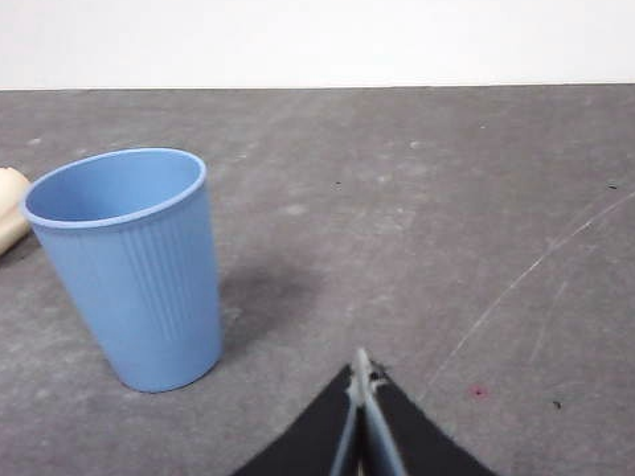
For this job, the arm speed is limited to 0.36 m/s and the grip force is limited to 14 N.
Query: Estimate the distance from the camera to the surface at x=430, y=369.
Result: It's roughly 12.0 inches from the lens.
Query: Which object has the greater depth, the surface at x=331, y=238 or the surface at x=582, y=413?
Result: That's the surface at x=331, y=238.
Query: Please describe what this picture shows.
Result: An empty-looking blue cup with ribbed sides stands on a scuffed dark grey surface, with a cream-coloured object partly visible behind it at the left edge and the tip of a gripper at the bottom.
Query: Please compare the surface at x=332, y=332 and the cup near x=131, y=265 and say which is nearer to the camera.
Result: Closer: the cup near x=131, y=265
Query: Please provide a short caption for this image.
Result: Blue ribbed cup on a scuffed grey surface
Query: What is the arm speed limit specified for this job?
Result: The arm speed limit is 0.36 m/s.
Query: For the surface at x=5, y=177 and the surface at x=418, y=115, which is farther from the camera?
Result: The surface at x=418, y=115 is the more distant one.
